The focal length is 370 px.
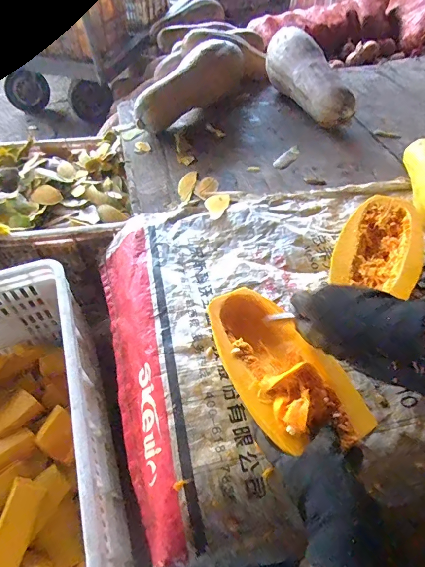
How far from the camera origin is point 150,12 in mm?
1715

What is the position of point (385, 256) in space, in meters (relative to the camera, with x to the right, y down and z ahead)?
(0.251, -0.039, 0.533)

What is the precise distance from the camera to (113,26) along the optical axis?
5.313 ft

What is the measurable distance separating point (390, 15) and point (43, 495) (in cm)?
250.1

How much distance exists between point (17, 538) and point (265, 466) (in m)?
0.40

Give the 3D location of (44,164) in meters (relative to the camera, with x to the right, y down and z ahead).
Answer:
(-0.398, -0.280, 0.867)

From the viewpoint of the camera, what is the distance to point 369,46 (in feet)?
5.62

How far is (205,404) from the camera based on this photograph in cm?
44.2

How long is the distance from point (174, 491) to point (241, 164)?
612 millimetres

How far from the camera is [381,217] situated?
1.885ft

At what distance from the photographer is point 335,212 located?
0.66 m

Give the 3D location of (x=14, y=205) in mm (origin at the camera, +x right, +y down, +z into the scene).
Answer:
(-414, -164, 768)

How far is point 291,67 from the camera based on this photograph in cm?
87.9

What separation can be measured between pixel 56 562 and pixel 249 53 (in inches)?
49.77

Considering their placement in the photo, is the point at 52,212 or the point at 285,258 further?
the point at 52,212

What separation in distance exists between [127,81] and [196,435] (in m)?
1.64

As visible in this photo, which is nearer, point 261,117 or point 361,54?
point 261,117

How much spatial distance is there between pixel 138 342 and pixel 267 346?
0.18 meters

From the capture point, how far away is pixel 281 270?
0.57 metres

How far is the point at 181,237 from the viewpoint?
62.6 cm

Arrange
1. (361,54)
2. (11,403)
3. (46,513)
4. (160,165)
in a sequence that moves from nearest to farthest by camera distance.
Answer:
(46,513) < (11,403) < (160,165) < (361,54)

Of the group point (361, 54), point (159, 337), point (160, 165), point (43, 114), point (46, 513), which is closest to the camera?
point (159, 337)

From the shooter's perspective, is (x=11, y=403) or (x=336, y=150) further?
(x=336, y=150)
